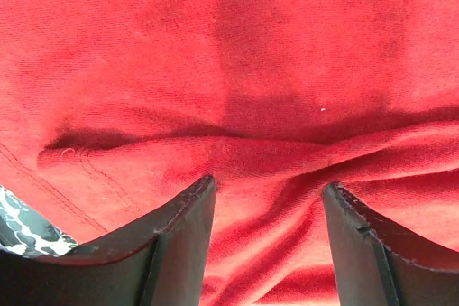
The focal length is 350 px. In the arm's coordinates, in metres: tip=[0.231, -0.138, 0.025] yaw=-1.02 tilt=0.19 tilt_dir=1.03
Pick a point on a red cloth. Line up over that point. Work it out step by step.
Red cloth: at (281, 59)
Spot straight below the gripper: (270, 176)
Error right in the picture ≈ 0.002 m
Error up in the picture ≈ 0.053 m
Picture right, in the arm's axes = (cos(yaw), sin(yaw)) = (cos(-1.02), sin(-1.02)) = (0.523, -0.852)
Picture up, in the arm's axes = (-sin(yaw), cos(yaw)) = (0.852, 0.523)
Move = error right · picture right + error up · picture up = 0.002 · (0.523, -0.852) + 0.053 · (0.852, 0.523) = (0.046, 0.026) m
New position = tip + move = (0.231, -0.138) + (0.046, 0.026) = (0.277, -0.112) m
Length of the move = √(0.046² + 0.026²) = 0.053 m
Already lined up (within 0.02 m)? 0.053 ≥ 0.02, so no
